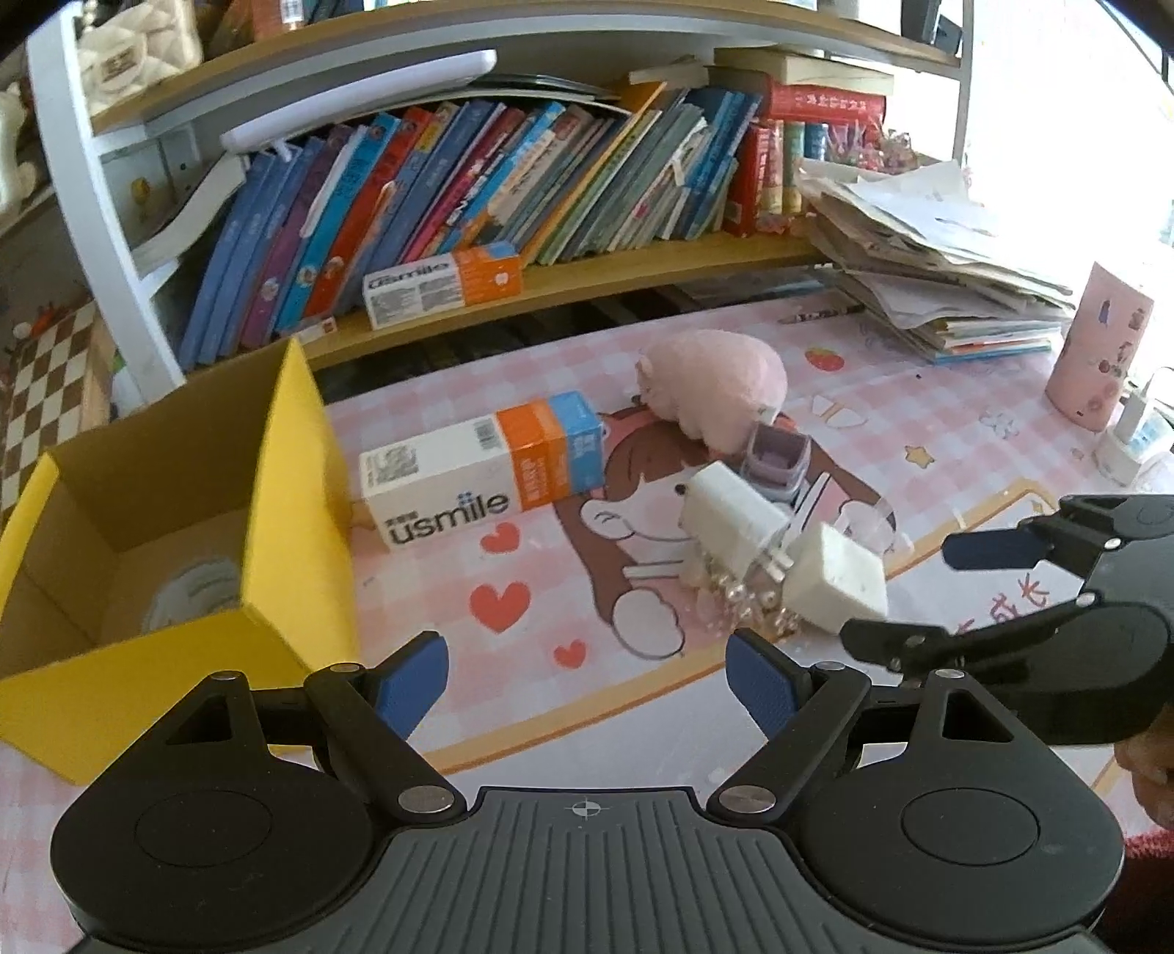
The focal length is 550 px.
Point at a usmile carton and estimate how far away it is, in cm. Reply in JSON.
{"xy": [478, 470], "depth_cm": 31.5}
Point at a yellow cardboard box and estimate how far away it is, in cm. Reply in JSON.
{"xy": [294, 514], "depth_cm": 23.9}
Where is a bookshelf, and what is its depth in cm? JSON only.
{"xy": [514, 184], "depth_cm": 47.2}
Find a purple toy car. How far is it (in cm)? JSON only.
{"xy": [778, 459], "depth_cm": 32.5}
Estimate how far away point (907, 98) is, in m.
0.506
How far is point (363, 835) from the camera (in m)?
0.051
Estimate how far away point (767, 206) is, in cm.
57.1
